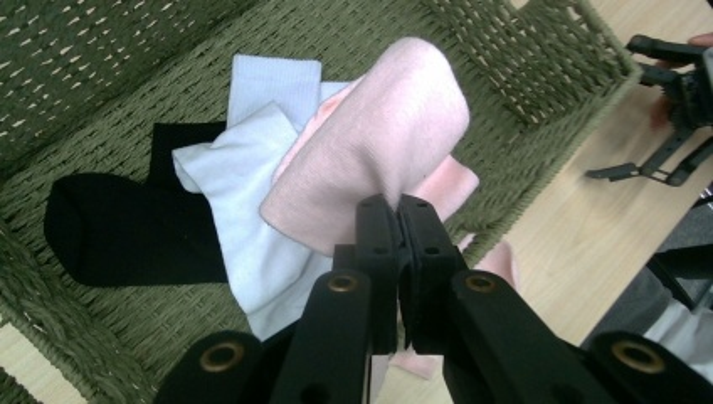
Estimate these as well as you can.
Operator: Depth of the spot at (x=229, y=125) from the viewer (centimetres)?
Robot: 27.7 cm
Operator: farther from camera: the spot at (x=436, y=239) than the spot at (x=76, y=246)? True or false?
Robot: false
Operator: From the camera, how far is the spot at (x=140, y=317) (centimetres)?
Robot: 26.1 cm
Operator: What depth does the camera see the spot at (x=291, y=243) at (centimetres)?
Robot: 25.1 cm
